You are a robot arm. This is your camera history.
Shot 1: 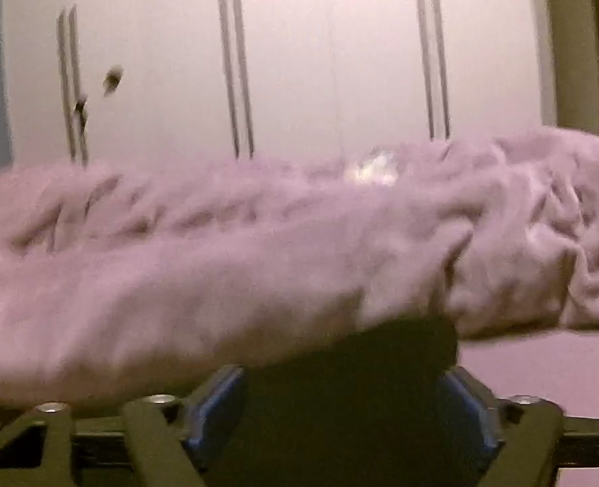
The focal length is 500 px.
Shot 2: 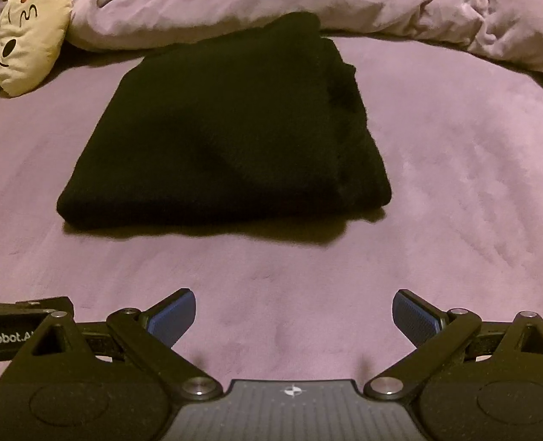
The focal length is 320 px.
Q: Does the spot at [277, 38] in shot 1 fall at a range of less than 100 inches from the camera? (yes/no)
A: yes
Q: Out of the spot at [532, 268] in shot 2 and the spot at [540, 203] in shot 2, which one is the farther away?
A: spot at [540, 203] in shot 2
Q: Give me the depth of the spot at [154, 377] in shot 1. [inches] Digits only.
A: 16.4
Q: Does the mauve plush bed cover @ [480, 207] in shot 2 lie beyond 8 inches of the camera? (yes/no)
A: yes
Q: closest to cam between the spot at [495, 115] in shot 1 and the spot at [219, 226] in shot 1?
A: spot at [219, 226] in shot 1
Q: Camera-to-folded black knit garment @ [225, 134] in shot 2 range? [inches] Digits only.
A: 9.3
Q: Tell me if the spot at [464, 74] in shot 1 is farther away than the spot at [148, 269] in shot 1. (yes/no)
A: yes
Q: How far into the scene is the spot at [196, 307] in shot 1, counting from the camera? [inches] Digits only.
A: 16.6
